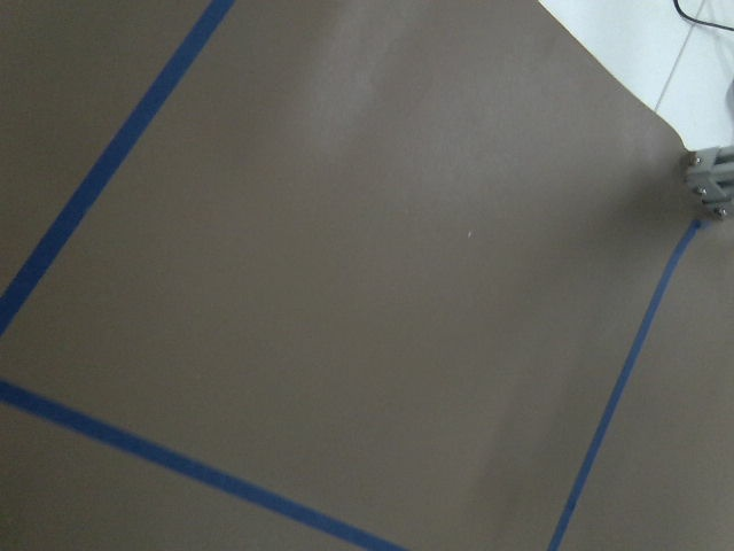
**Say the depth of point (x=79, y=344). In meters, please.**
around 0.277 m

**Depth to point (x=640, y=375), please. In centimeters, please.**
around 44.1 cm

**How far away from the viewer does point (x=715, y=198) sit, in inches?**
around 18.1 in

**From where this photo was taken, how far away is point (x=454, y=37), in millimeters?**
around 364 mm

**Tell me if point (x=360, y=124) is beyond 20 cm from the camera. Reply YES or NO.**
YES

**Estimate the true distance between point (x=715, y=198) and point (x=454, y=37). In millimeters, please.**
around 277 mm

